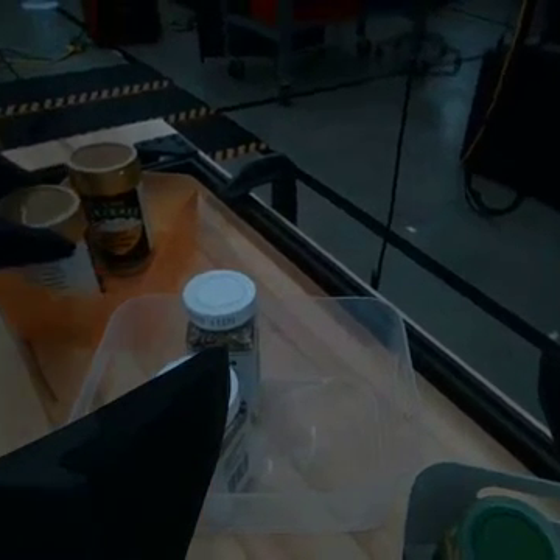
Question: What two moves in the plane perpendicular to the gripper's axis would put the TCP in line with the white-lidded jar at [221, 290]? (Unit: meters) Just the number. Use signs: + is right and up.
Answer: (-0.088, -0.059)

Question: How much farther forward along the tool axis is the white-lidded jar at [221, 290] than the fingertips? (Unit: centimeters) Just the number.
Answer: 19.8

